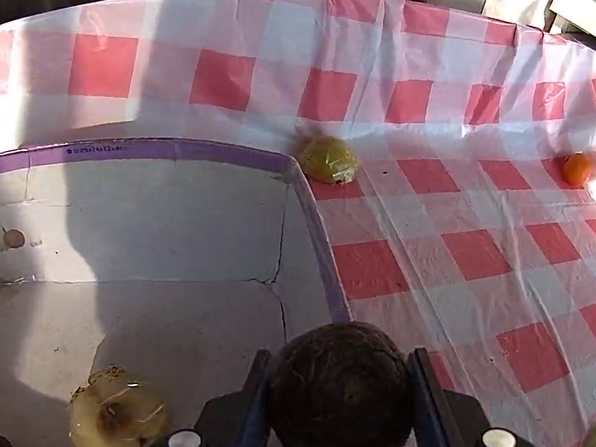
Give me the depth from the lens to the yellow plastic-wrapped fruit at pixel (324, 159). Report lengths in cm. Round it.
Approximately 39 cm.
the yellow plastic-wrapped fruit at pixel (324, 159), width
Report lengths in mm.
Approximately 57 mm.
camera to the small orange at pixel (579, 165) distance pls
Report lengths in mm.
Approximately 490 mm.
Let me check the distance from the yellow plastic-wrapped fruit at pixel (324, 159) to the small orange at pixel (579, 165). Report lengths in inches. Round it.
Approximately 14 in.
